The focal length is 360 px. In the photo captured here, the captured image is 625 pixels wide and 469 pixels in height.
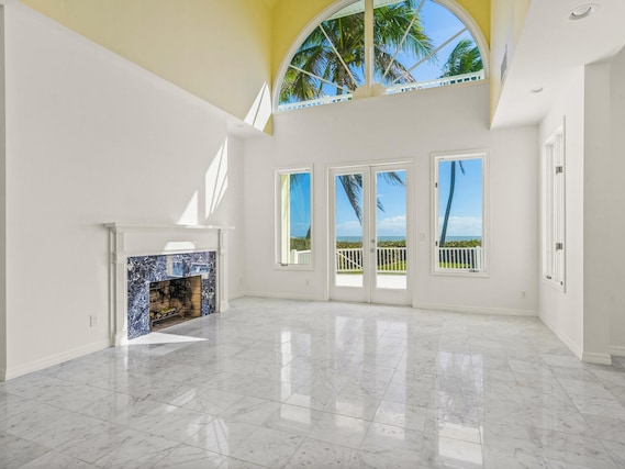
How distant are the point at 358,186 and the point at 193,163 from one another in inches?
108

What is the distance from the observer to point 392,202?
601 cm

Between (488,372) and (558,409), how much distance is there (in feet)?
2.20

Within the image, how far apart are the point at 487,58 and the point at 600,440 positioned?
5165mm

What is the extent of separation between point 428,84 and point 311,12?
8.43ft

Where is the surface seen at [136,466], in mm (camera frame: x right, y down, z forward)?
(-908, 1197, 1859)

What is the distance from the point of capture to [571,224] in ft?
12.1

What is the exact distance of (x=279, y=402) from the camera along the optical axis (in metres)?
2.56

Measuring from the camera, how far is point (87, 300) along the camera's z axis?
3.67 metres

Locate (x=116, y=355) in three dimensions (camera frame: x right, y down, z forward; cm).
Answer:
(-197, 121, 362)

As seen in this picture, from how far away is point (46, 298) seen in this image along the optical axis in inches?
130

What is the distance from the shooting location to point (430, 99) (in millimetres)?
5679

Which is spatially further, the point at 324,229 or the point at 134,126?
the point at 324,229

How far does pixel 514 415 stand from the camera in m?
2.35

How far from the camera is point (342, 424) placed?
7.39 feet

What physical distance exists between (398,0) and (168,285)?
587 cm

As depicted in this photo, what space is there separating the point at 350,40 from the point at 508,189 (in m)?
3.69

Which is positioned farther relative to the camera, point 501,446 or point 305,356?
point 305,356

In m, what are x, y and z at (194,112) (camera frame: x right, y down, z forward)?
(-1.69, -1.76, 5.18)

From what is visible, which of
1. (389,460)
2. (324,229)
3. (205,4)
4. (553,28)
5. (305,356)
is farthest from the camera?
(324,229)

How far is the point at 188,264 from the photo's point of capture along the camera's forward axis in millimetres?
5015

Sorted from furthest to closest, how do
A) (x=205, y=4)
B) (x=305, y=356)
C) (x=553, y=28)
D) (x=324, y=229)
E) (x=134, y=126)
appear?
(x=324, y=229) > (x=205, y=4) > (x=134, y=126) > (x=305, y=356) > (x=553, y=28)

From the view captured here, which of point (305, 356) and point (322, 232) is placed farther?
point (322, 232)
